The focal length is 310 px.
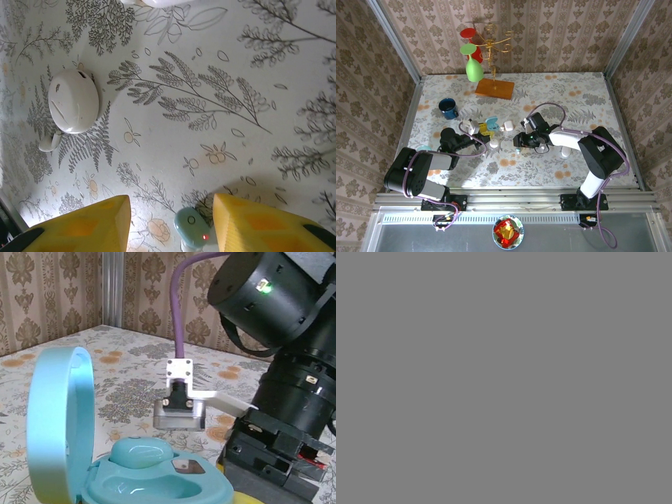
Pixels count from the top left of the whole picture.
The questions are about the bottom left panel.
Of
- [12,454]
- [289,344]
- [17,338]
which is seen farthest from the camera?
[17,338]

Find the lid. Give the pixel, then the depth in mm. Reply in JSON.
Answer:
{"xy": [60, 422], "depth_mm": 66}

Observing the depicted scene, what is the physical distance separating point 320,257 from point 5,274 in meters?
0.568

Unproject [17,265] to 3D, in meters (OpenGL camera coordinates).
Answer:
(-0.293, 0.220, -0.610)

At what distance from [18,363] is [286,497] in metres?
0.533

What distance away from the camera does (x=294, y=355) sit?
23.8cm

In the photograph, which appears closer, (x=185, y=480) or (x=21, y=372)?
(x=185, y=480)

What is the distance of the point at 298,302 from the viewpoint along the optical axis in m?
0.212

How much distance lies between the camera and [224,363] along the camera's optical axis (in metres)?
0.683

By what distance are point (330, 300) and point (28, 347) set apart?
609mm

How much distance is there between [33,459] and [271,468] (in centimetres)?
17.2

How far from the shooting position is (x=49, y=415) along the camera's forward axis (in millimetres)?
66

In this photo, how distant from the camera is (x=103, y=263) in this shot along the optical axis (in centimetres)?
84.4

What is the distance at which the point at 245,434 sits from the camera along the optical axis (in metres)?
0.212

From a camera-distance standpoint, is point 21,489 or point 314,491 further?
point 21,489

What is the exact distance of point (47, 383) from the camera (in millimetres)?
69

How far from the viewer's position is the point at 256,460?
0.681 ft

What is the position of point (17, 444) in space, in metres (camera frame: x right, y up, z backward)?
(-0.179, -0.079, -0.358)
